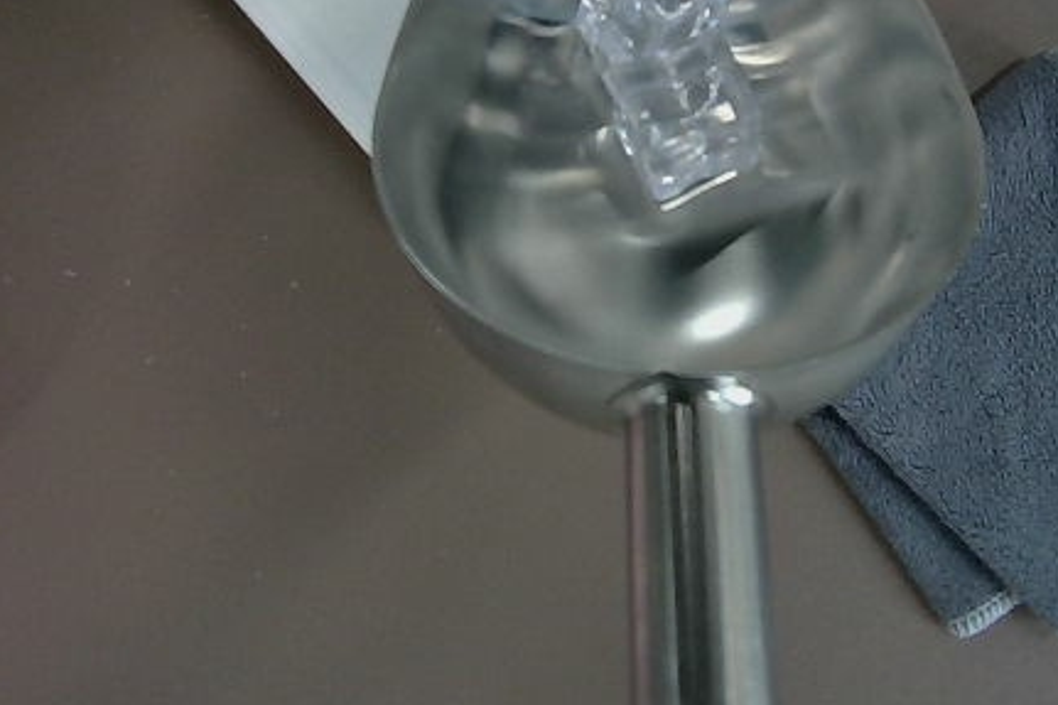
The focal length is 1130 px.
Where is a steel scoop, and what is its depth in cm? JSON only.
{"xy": [695, 323], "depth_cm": 13.3}
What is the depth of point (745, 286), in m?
0.138
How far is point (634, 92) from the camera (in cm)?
15.5
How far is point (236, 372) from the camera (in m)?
0.327
